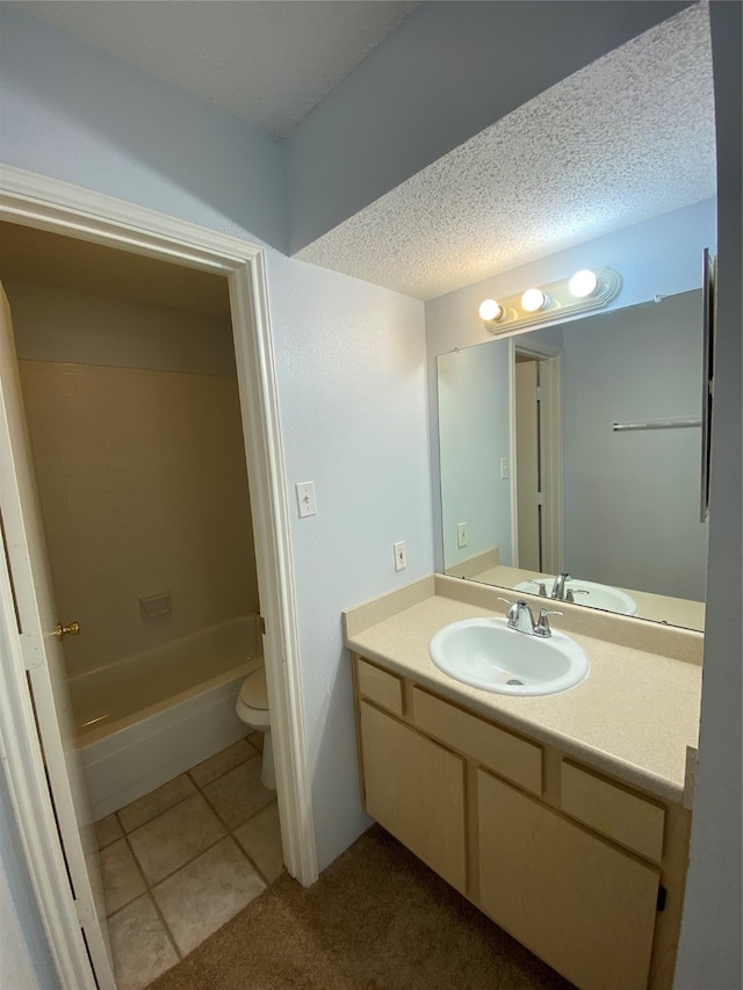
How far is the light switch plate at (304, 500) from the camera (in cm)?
131.5
